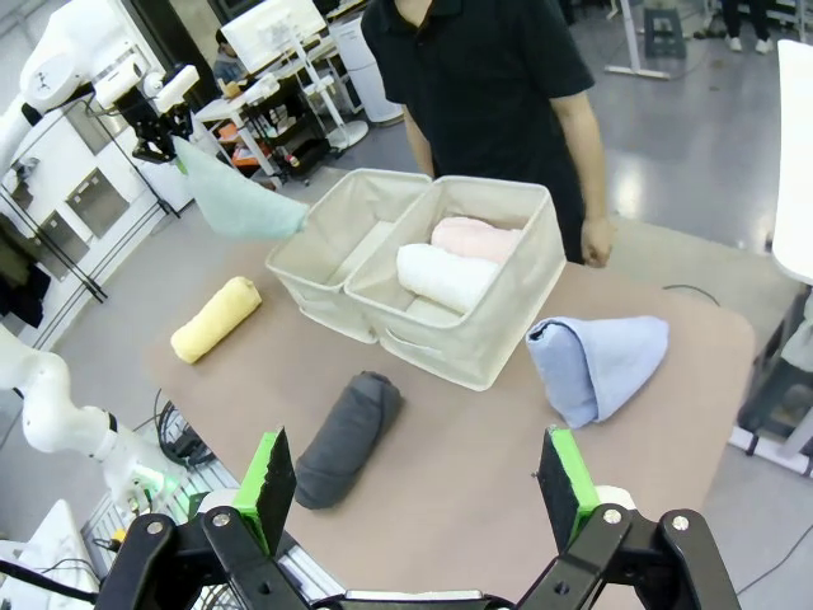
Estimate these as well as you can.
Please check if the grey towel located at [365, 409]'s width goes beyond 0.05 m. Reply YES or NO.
YES
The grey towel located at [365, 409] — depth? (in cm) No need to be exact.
About 62 cm.
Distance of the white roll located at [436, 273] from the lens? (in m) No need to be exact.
Approximately 0.68 m.
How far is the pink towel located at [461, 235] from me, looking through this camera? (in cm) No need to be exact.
Around 75 cm.
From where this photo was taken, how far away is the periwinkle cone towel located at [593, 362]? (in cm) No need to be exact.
Maybe 47 cm.
